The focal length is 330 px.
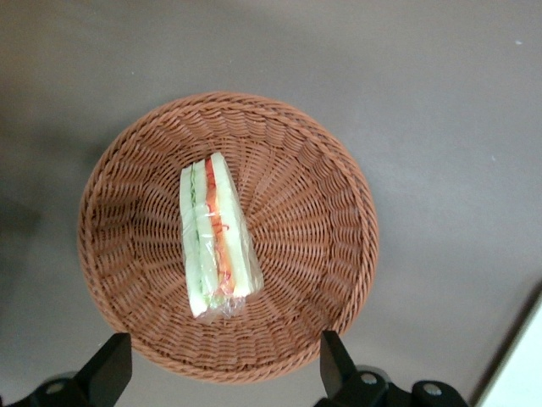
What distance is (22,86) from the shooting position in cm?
33.9

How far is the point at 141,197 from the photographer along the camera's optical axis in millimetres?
350

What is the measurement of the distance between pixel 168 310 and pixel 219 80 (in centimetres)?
25.9

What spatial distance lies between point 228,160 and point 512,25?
12.69 inches

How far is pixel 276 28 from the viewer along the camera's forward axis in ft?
1.092

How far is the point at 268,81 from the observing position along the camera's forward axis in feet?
1.121

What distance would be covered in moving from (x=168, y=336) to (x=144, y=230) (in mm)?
118

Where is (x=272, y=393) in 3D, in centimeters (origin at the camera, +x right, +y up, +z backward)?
(-0.1, -23.1, -40.5)

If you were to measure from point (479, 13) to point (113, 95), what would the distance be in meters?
0.385

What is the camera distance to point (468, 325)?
0.393 metres

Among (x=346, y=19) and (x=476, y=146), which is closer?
(x=346, y=19)

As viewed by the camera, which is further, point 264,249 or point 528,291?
point 528,291

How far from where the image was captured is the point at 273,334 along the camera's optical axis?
368 mm

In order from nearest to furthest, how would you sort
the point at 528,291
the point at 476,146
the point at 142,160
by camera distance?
the point at 142,160 → the point at 476,146 → the point at 528,291

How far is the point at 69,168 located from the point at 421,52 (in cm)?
39.4

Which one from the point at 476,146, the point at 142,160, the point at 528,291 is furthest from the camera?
the point at 528,291

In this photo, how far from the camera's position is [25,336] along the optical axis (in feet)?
1.274

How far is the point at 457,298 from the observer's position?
387 millimetres

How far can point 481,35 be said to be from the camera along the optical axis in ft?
1.104

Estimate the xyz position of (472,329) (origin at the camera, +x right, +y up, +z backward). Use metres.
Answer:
(0.240, -0.147, -0.394)

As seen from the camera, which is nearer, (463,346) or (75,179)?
(75,179)

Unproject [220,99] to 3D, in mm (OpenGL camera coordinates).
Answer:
(-47, 97, -294)

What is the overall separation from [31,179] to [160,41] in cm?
20.4
